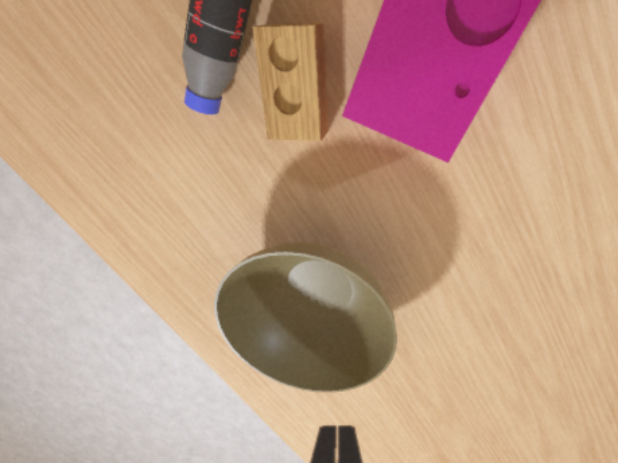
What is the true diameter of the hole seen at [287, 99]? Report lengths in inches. 1.0 inches.
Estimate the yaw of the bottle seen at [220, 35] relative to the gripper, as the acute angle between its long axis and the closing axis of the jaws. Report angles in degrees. 66°.
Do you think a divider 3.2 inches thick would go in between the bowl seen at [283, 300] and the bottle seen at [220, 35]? Yes.
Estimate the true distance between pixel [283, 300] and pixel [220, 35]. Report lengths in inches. 11.3 inches.
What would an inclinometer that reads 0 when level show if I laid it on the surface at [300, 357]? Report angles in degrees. 62°.
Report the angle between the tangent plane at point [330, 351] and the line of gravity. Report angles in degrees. 35°.
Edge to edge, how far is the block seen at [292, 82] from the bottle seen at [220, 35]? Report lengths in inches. 0.3 inches.
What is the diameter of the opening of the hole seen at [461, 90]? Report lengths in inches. 0.4 inches.
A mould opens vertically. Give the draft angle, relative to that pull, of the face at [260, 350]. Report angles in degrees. 19°.
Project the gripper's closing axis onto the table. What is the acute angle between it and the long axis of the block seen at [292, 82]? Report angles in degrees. 89°.
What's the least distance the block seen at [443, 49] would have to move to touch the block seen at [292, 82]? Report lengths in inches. 1.0 inches.
